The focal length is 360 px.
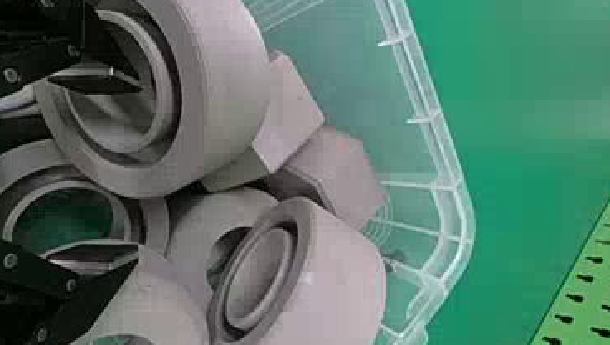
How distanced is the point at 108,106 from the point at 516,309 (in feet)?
2.13

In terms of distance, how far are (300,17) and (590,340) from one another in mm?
682

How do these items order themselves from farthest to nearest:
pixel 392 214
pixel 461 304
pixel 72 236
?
pixel 461 304 → pixel 392 214 → pixel 72 236

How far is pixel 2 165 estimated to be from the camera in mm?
161

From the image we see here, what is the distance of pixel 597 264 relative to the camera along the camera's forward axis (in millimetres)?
680

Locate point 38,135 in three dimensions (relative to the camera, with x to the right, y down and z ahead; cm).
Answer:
(-14.3, -2.0, 18.6)

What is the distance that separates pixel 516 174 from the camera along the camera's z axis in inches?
22.00

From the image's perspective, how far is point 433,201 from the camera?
0.24 meters

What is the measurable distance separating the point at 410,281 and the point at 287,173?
4.20 inches

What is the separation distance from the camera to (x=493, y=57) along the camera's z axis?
506 millimetres

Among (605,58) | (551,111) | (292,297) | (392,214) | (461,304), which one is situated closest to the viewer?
(292,297)

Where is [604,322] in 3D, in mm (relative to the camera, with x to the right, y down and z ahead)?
(482, 242, 592)

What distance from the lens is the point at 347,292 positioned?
0.16 m

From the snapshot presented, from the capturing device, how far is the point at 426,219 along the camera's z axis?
249 mm

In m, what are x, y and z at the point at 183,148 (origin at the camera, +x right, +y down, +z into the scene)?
(-0.050, -0.010, 0.144)

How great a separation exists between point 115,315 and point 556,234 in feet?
2.40

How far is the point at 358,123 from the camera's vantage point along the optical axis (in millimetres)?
246

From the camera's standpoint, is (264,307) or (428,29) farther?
(428,29)

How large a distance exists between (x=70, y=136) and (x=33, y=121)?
3.4cm

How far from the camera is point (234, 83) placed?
0.471 ft

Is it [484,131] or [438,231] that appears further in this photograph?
[484,131]

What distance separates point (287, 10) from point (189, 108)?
0.12 metres

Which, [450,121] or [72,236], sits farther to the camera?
[450,121]
